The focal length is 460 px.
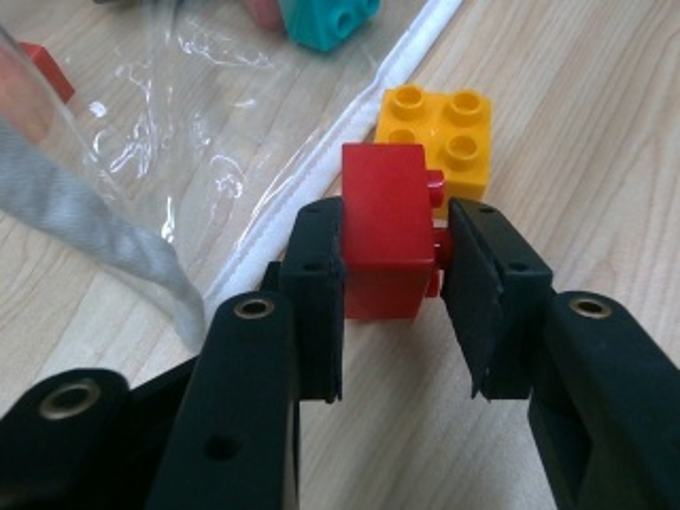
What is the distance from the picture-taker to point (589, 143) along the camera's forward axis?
0.479 feet

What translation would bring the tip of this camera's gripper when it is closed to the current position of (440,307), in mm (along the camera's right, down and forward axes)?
(16, 19, 17)

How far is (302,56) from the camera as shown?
6.91 inches

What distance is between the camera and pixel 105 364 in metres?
0.12

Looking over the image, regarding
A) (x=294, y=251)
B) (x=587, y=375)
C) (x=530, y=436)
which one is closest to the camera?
(x=587, y=375)

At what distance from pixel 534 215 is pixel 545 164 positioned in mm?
21

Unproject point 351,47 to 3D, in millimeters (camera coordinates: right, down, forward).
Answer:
(5, -79, 176)

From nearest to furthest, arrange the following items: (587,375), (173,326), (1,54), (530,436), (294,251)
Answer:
1. (587,375)
2. (294,251)
3. (530,436)
4. (173,326)
5. (1,54)

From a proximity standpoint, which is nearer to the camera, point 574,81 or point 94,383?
point 94,383

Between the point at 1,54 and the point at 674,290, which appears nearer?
the point at 674,290

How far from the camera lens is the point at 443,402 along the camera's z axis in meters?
0.11

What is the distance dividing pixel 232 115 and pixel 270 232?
0.167ft

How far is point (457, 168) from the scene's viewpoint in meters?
0.11

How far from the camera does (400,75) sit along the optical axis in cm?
16.4

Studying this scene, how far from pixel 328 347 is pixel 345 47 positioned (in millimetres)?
134

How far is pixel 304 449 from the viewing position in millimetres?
110

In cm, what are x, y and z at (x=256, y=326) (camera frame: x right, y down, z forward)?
(-1.3, 1.1, 7.2)

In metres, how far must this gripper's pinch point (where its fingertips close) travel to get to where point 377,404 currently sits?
0.04

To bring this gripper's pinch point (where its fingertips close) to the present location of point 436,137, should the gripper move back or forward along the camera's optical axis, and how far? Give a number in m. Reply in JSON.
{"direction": "forward", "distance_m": 0.020}

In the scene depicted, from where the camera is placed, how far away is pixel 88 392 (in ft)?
0.20

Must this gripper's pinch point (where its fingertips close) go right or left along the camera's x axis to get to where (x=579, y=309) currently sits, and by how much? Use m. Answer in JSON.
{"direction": "right", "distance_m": 0.028}

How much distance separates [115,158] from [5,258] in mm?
44

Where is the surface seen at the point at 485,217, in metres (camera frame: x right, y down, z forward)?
(0.031, -0.008, 0.096)

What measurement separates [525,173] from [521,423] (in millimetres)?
76

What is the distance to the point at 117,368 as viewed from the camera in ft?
0.41

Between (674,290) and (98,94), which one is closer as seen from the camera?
(674,290)

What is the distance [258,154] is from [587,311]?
114 mm
